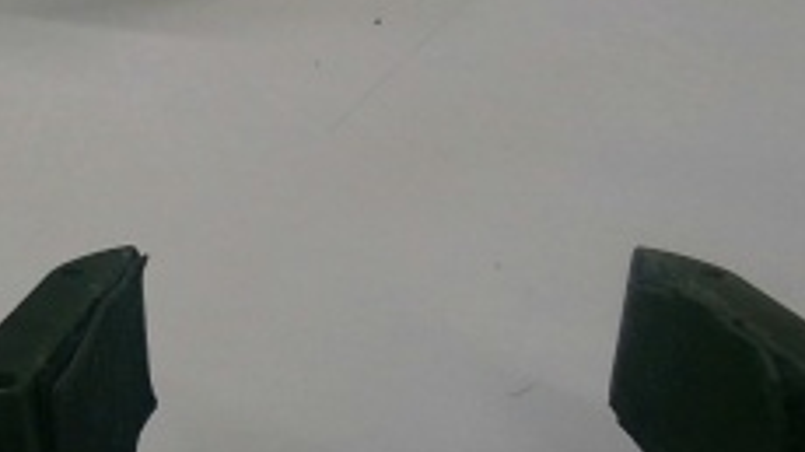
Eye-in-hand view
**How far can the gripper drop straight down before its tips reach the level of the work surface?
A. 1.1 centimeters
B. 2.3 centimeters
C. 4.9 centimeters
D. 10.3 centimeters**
C.

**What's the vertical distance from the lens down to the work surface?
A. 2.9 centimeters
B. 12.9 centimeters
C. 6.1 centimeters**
B.

